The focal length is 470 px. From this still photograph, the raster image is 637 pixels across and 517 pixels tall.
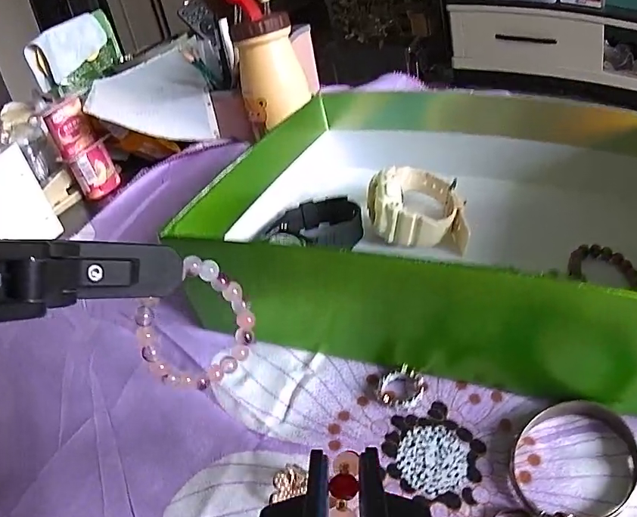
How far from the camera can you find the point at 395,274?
18.3 centimetres

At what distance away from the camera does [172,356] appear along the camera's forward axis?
0.27 meters

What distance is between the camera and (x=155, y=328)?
0.946 ft

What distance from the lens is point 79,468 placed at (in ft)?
0.70

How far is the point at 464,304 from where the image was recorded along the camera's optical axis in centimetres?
17.7

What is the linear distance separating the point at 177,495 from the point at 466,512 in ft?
0.44

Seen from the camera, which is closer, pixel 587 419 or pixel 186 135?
pixel 587 419

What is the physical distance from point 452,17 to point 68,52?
149.0 centimetres

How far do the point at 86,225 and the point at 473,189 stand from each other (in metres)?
0.38

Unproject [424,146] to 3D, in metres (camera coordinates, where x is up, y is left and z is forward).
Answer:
(0.092, -0.082, 0.360)

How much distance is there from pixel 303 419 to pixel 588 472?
0.14m

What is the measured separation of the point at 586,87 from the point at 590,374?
5.910 feet

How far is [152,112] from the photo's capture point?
48.9 centimetres

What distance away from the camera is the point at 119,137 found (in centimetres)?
49.6

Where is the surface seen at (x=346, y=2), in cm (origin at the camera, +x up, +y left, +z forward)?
(111.1, -9.9, 178.5)

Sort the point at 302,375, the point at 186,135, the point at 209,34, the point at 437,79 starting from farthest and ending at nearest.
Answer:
the point at 437,79
the point at 209,34
the point at 186,135
the point at 302,375

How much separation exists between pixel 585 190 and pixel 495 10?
5.121 feet

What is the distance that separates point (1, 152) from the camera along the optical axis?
0.39 metres

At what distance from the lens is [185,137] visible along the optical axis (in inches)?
18.23

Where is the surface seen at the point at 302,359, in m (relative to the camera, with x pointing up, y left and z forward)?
(-0.053, 0.008, 0.243)

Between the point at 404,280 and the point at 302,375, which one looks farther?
the point at 302,375

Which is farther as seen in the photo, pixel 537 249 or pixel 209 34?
pixel 209 34

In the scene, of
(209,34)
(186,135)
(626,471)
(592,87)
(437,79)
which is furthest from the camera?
(437,79)
